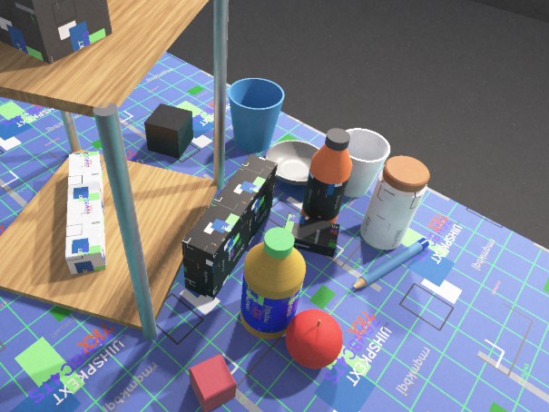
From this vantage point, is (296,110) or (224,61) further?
(296,110)

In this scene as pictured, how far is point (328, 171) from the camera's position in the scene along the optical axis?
596mm

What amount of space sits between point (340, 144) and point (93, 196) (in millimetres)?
336

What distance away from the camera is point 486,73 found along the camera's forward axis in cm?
263.3

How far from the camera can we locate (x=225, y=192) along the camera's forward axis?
1.872 feet

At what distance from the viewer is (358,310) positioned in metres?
0.58

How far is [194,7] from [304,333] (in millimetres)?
347

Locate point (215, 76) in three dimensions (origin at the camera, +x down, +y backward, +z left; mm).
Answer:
(-161, -564, 74)

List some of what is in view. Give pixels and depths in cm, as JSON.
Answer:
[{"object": "cube", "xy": [212, 383], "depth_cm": 46.4}, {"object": "cup", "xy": [366, 151], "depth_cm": 72.3}, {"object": "bottle", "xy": [328, 177], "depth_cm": 60.0}]

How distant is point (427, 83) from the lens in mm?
2497

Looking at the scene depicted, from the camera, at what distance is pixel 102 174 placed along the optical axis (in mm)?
683

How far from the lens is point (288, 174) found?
0.74m

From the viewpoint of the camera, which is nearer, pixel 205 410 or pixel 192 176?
pixel 205 410

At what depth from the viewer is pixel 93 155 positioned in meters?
0.67

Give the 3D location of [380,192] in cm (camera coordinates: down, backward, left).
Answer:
(-1.7, -59.1, -13.5)

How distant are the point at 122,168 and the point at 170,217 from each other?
1.025 feet

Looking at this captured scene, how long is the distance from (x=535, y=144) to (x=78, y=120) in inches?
82.91
